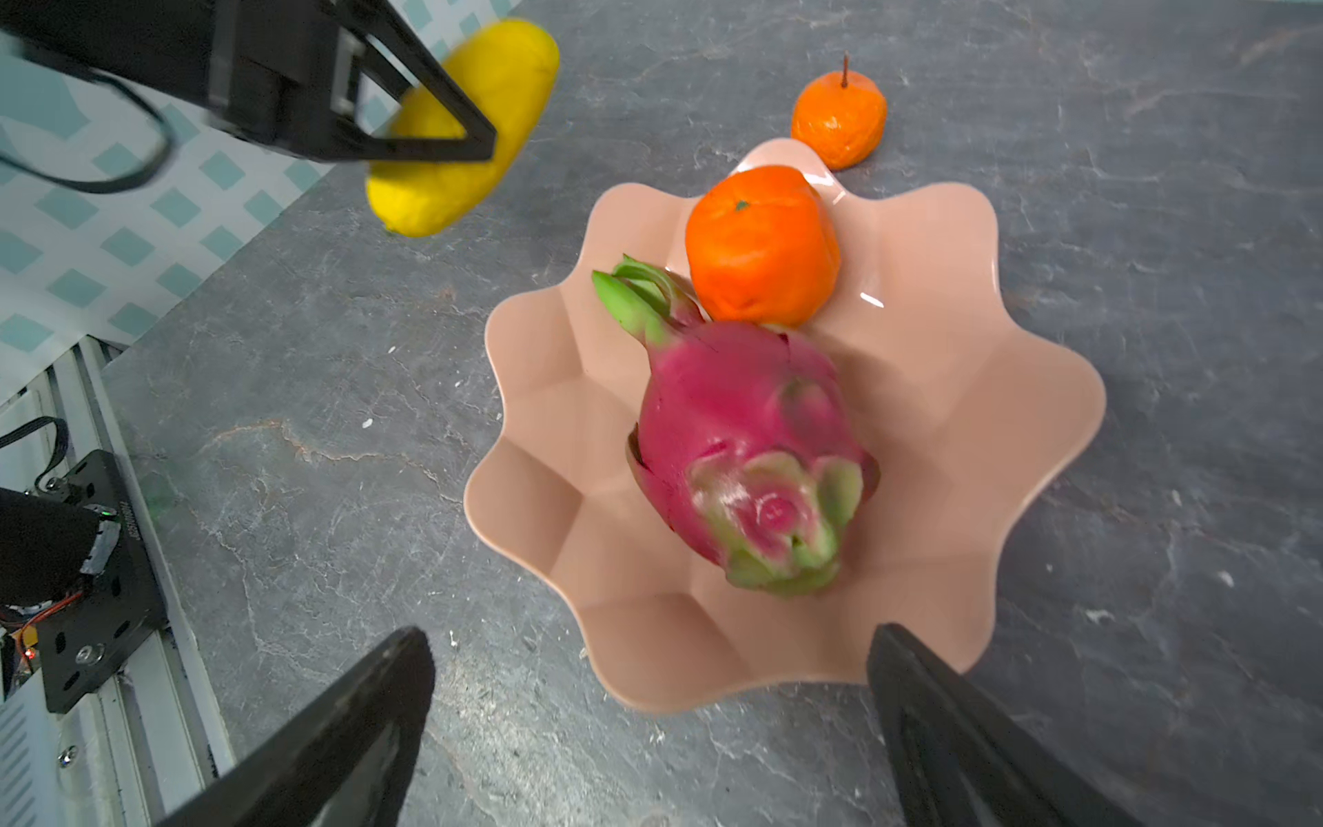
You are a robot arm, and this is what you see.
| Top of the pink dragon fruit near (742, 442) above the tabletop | 97 mm |
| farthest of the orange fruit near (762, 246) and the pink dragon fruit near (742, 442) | the orange fruit |
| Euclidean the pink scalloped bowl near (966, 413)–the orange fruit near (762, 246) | 106 mm |
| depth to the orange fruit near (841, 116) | 294 mm |
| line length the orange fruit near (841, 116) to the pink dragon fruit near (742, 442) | 248 mm |
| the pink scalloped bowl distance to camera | 191 mm |
